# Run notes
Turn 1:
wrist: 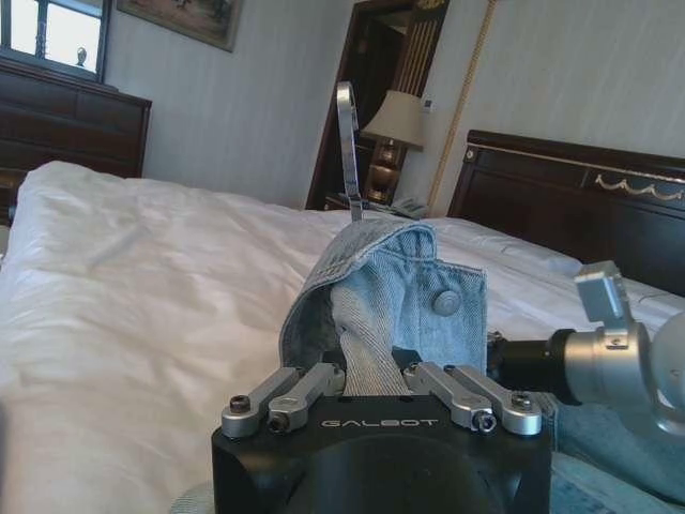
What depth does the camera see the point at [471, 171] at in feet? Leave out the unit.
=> 8.2
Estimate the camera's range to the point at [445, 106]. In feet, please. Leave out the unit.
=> 8.9
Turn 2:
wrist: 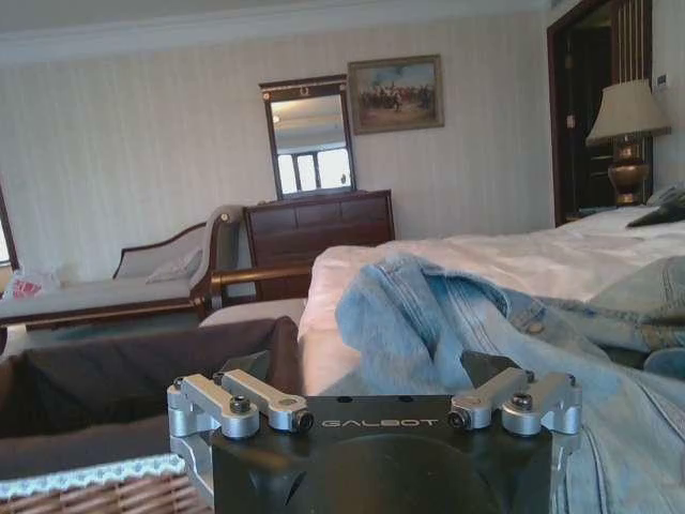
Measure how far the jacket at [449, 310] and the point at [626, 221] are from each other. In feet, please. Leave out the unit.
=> 4.5
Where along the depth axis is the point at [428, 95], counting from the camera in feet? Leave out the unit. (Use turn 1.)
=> 9.3
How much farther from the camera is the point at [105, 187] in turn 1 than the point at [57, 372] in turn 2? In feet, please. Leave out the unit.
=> 1.6
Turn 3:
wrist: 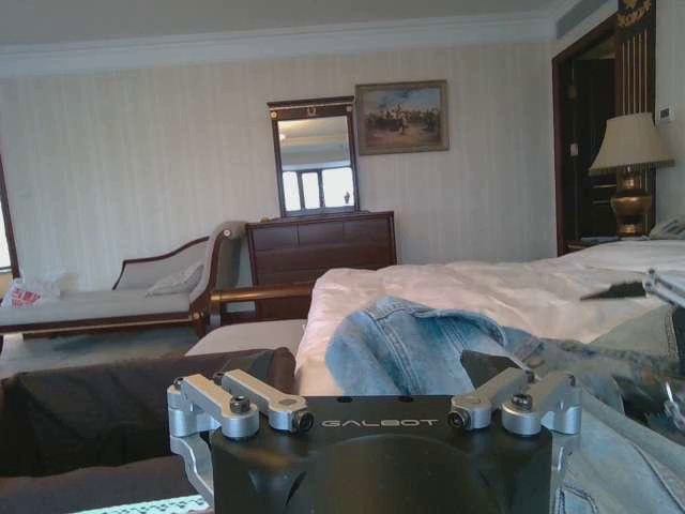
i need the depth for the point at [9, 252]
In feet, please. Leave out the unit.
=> 11.7
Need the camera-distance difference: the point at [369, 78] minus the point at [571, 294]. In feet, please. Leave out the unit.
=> 8.5
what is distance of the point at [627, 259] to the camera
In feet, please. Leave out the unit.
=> 4.7
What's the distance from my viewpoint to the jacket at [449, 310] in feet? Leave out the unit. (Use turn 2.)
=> 1.4
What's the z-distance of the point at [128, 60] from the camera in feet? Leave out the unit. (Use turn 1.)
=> 9.4
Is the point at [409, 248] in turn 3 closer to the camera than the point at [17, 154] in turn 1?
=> No.
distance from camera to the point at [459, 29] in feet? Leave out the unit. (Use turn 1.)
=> 8.7
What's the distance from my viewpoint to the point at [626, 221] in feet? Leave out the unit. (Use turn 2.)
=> 4.8
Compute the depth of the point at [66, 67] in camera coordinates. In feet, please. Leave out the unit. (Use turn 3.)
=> 11.3
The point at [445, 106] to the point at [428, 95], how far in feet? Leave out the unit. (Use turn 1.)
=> 0.6
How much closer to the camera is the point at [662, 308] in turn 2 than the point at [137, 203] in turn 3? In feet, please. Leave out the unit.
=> 10.2
